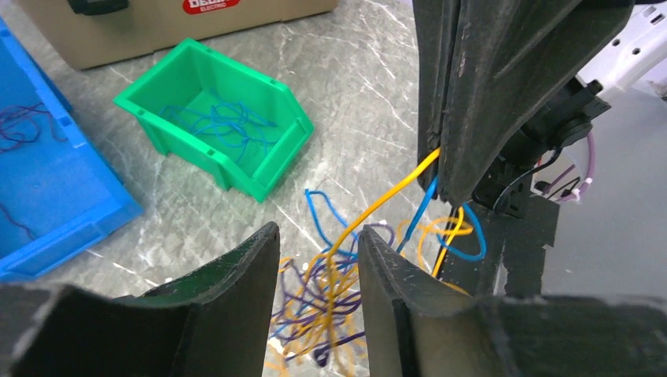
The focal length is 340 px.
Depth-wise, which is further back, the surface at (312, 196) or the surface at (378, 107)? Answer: The surface at (378, 107) is further away.
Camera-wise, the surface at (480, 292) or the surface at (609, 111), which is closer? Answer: Pretty sure it's the surface at (480, 292).
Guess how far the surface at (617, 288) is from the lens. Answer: The camera is 40.2 cm from the surface at (617, 288).
